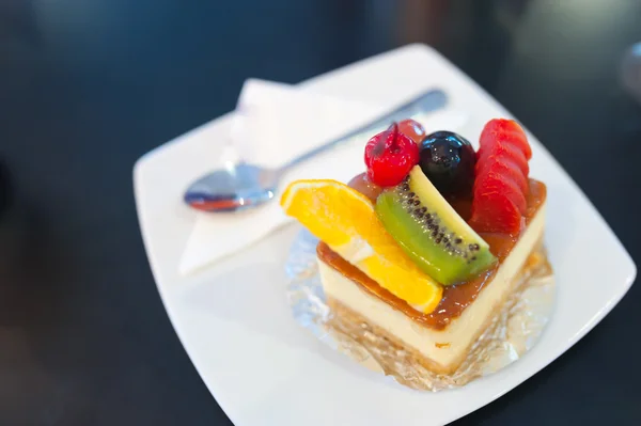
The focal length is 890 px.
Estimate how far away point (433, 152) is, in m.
0.323
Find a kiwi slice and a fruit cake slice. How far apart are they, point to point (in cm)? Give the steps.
Kiwi slice: at (432, 231), depth ≈ 30.7 cm
Fruit cake slice: at (426, 237), depth ≈ 30.7 cm
Difference in the image plane ≈ 0.3 cm
Depth difference = 30.7 - 30.7 = 0.0 cm
Straight-line distance = sqrt(difference in the image plane^2 + depth difference^2) = sqrt(0.3^2 + 0.0^2) = 0.3 cm
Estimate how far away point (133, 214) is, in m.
0.414
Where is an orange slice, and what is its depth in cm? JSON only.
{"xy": [360, 237], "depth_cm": 31.6}
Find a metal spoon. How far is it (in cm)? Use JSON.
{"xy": [267, 179], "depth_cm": 40.3}
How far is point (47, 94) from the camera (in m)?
0.486
